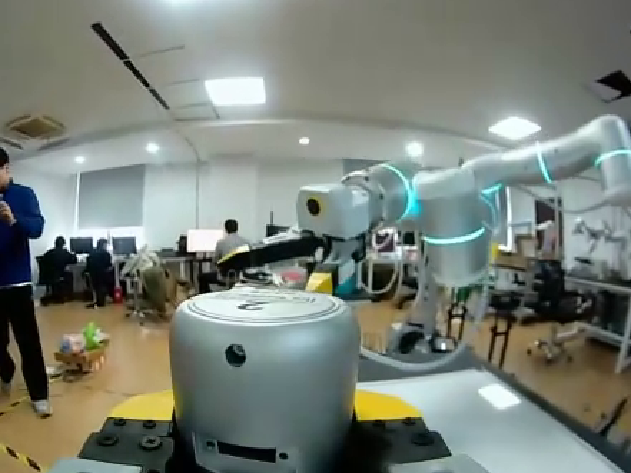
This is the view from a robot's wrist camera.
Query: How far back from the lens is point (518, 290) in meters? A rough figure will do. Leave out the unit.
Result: 1.8
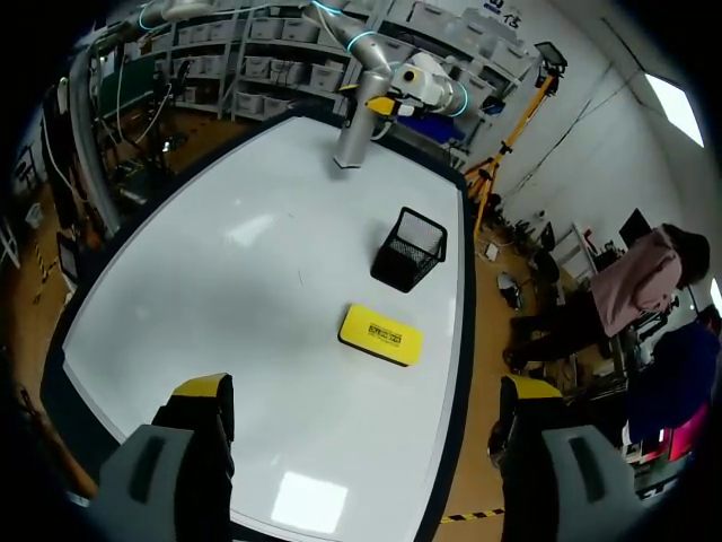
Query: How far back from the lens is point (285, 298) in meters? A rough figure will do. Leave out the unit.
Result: 0.3
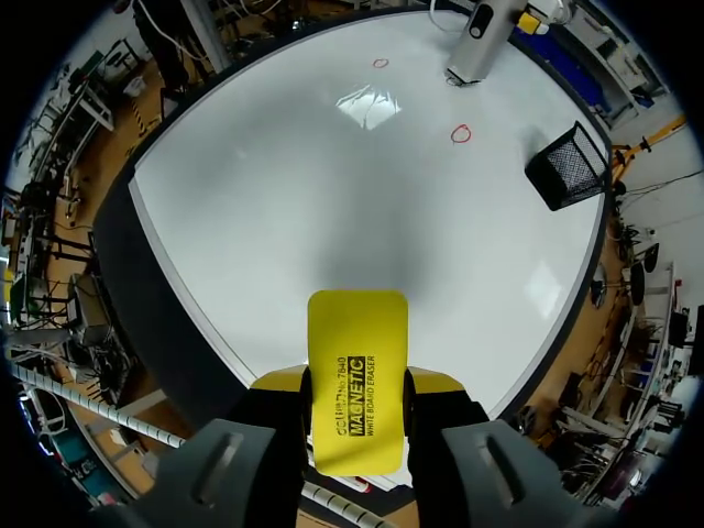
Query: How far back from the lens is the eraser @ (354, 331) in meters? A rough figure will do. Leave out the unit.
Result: 0.1
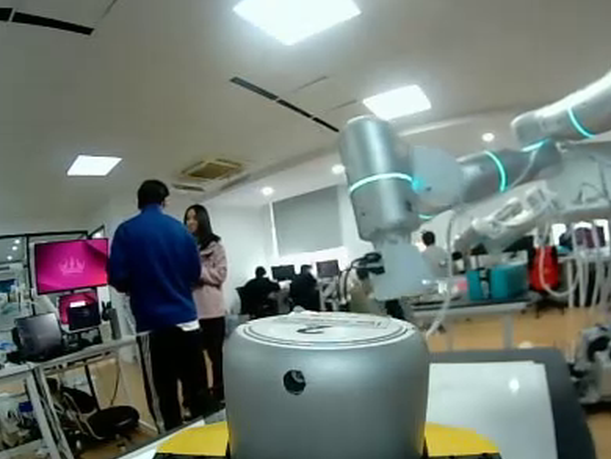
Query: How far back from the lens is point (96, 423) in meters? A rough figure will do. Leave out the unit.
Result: 1.2
